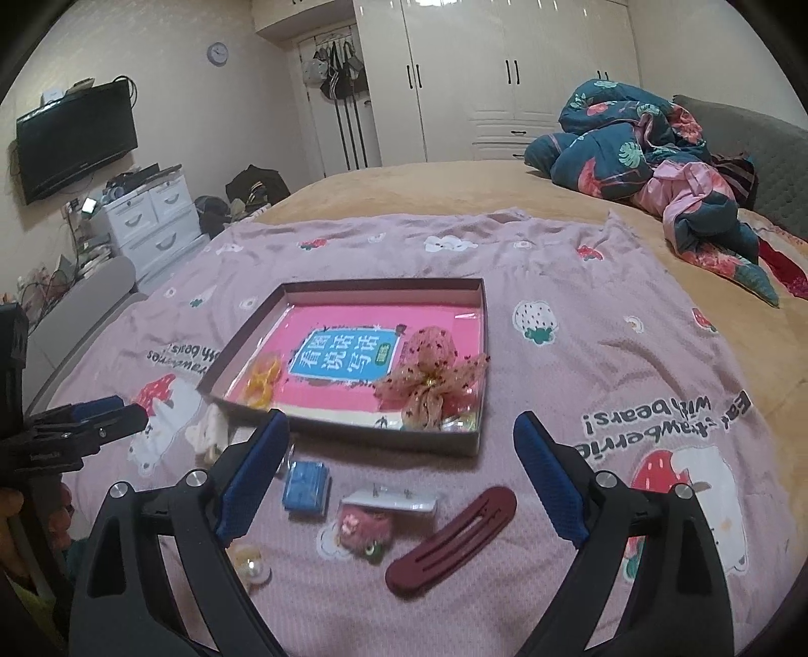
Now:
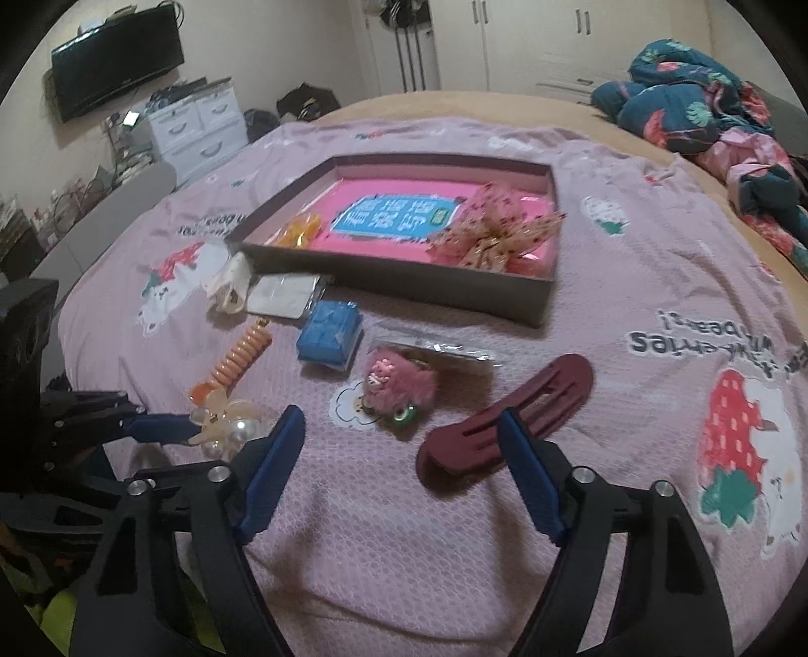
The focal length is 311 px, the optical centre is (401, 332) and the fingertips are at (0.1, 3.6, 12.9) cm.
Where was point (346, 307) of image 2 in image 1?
[315, 467]
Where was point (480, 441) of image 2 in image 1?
[429, 564]
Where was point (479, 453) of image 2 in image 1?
[429, 571]
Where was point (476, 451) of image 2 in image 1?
[427, 570]
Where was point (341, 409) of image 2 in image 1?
[325, 546]
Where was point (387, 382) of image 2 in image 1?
[356, 531]
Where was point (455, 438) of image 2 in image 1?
[410, 566]
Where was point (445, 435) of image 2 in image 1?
[402, 565]
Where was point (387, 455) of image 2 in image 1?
[365, 577]
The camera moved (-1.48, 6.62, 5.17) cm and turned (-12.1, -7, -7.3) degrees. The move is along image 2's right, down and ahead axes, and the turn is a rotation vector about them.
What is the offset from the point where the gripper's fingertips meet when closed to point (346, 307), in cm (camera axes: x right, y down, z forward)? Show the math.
In image 1: (315, 467)
Lens distortion: too large to triangulate
Depth by eye ≈ 19.7 cm
Right of the camera = (x − centre x) × depth / focal length = (346 − 401) × 19.7 / 311 = -3.5 cm
Down from the camera = (y − centre y) × depth / focal length = (307 − 332) × 19.7 / 311 = -1.6 cm
Offset = (right, down, depth) − fingertips = (-3.5, -1.6, 19.7) − (0.1, 3.6, 12.9) = (-3.6, -5.2, 6.8) cm
Would closing now pinch that exact spot? no
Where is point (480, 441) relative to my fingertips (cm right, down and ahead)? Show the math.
In image 1: (429, 564)
Lens distortion: too large to triangulate
Depth by eye ≈ 13.4 cm
Right of the camera ≈ 3.7 cm
Down from the camera ≈ 5.1 cm
Offset = (right, down, depth) − fingertips = (3.7, 5.1, 13.4) − (0.1, 3.6, 12.9) = (3.6, 1.5, 0.5) cm
Would closing now pinch that exact spot? maybe
